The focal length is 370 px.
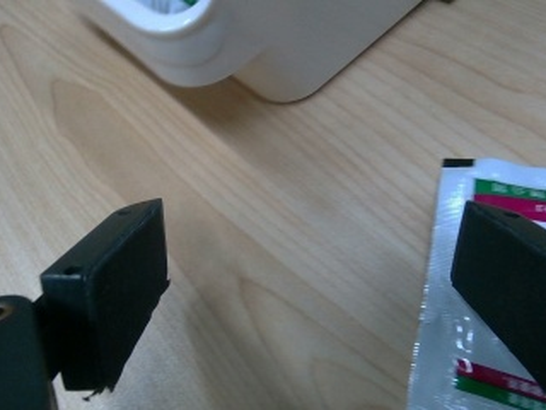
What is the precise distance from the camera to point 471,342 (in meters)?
0.097

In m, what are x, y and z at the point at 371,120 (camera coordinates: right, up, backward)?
(0.037, 0.032, -0.141)

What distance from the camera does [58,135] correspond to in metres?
0.146

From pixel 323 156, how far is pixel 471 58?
81mm

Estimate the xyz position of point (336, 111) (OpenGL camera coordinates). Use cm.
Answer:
(2.5, 3.6, -14.4)

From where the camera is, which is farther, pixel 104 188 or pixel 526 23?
pixel 526 23

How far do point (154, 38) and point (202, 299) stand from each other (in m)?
0.072

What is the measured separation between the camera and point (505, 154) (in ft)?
0.427

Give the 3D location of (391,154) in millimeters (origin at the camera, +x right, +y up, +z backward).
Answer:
(42, 18, -133)

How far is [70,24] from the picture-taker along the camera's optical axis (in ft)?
0.601

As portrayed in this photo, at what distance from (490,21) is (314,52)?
0.316ft

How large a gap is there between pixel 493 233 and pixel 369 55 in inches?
4.19

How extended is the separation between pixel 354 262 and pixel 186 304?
5.2 centimetres

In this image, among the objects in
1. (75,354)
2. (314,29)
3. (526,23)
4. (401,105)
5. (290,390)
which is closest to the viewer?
(75,354)

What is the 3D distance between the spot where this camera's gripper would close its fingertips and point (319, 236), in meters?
0.009

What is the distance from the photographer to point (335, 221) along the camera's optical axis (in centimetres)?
12.0

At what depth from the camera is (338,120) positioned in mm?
142

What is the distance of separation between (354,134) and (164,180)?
71 millimetres

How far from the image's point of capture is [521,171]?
0.394ft

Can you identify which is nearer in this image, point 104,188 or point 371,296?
point 371,296

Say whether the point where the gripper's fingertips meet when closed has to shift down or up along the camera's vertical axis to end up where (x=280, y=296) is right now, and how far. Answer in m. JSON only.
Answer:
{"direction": "down", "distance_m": 0.018}

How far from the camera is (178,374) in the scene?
0.327 feet

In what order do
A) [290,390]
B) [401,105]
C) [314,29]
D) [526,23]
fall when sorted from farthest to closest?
[526,23] > [401,105] > [314,29] > [290,390]

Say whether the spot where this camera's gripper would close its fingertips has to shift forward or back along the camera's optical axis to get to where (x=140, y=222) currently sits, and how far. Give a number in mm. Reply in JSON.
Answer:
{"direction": "back", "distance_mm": 34}

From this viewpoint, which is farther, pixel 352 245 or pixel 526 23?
pixel 526 23

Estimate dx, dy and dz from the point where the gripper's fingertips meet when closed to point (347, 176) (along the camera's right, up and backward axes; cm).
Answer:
(1.7, 1.8, -1.6)

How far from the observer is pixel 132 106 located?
151 mm
